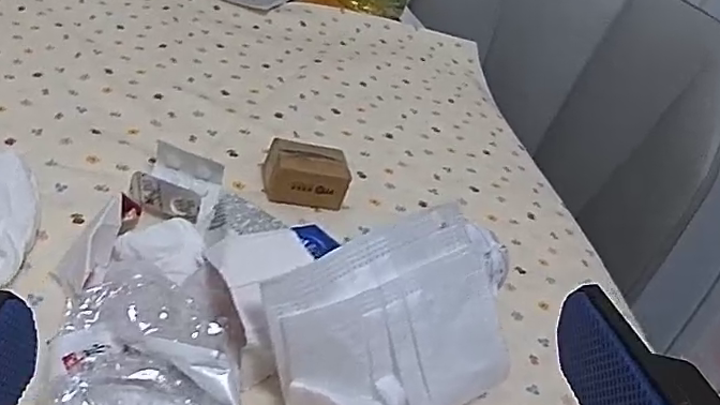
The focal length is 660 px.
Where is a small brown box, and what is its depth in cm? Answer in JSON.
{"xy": [308, 176], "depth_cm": 38.6}
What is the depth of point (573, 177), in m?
0.77
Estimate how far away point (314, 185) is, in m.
0.39
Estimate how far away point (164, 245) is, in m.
0.30
